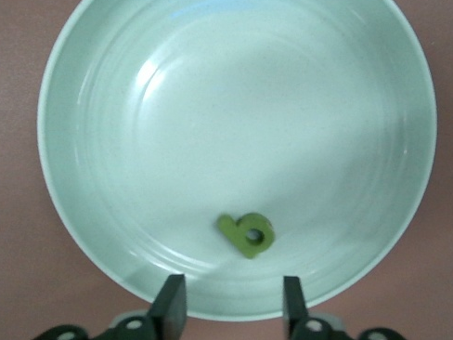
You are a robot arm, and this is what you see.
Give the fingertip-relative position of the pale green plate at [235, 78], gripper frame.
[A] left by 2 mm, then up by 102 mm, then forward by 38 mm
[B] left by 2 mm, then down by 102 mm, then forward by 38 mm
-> A
